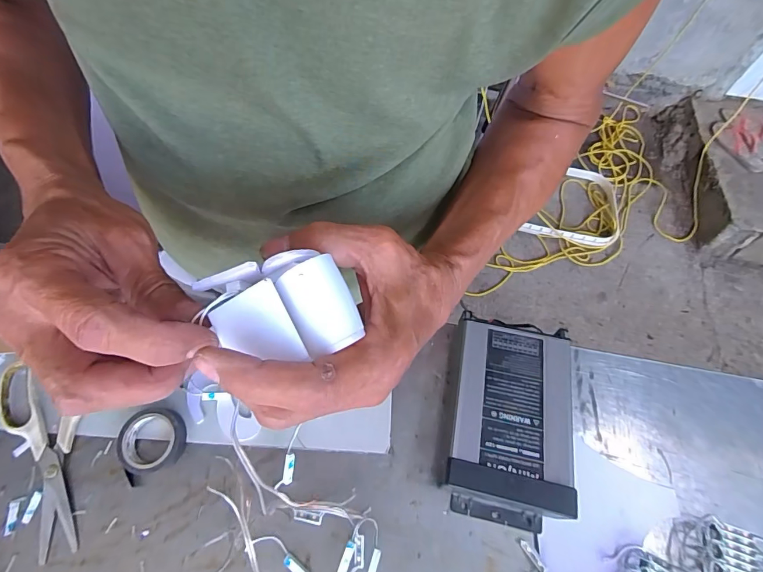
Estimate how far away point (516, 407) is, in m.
0.389
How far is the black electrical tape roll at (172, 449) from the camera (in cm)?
40.2
